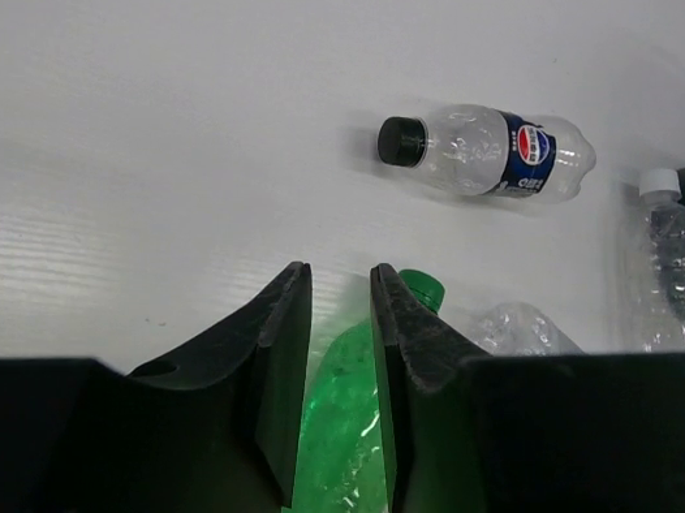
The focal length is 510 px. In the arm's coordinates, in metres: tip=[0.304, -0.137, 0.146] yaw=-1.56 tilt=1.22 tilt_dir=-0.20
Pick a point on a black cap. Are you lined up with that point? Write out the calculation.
Black cap: pixel (403, 136)
Spot straight below the gripper: (221, 311)
Gap right in the picture ≈ 0.088 m
Gap up in the picture ≈ 0.102 m
Picture right, in the arm's axes = (cos(yaw), sin(yaw)) = (cos(-1.56), sin(-1.56)) = (0.011, -1.000)
Picture up, in the arm's axes = (-sin(yaw), cos(yaw)) = (1.000, 0.011)
Move = gap right · picture right + gap up · picture up = 0.088 · (0.011, -1.000) + 0.102 · (1.000, 0.011) = (0.103, -0.087) m
Goal = tip + move = (0.304, -0.137) + (0.103, -0.087) = (0.407, -0.224) m
Distance to move = √(0.103² + (-0.087)²) = 0.135 m
Lined up (within 0.02 m)? 0.135 ≥ 0.02, so no
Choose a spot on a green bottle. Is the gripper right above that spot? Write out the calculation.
Green bottle: pixel (339, 478)
Spot straight below the gripper: (221, 311)
Gap right in the picture ≈ 0.050 m
Gap up in the picture ≈ -0.078 m
Picture right, in the arm's axes = (cos(yaw), sin(yaw)) = (cos(-1.56), sin(-1.56)) = (0.011, -1.000)
Picture up, in the arm's axes = (-sin(yaw), cos(yaw)) = (1.000, 0.011)
Move = gap right · picture right + gap up · picture up = 0.050 · (0.011, -1.000) + (-0.078) · (1.000, 0.011) = (-0.077, -0.051) m
Goal = tip + move = (0.304, -0.137) + (-0.077, -0.051) = (0.227, -0.188) m
Distance to move = √((-0.077)² + (-0.051)²) = 0.092 m
Lined up (within 0.02 m)? 0.092 ≥ 0.02, so no
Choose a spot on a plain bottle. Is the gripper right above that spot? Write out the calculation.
Plain bottle: pixel (466, 149)
Spot straight below the gripper: (221, 311)
Gap right in the picture ≈ 0.128 m
Gap up in the picture ≈ 0.099 m
Picture right, in the arm's axes = (cos(yaw), sin(yaw)) = (cos(-1.56), sin(-1.56)) = (0.011, -1.000)
Picture up, in the arm's axes = (-sin(yaw), cos(yaw)) = (1.000, 0.011)
Move = gap right · picture right + gap up · picture up = 0.128 · (0.011, -1.000) + 0.099 · (1.000, 0.011) = (0.100, -0.127) m
Goal = tip + move = (0.304, -0.137) + (0.100, -0.127) = (0.404, -0.264) m
Distance to move = √(0.100² + (-0.127)²) = 0.162 m
Lined up (within 0.02 m)? 0.162 ≥ 0.02, so no
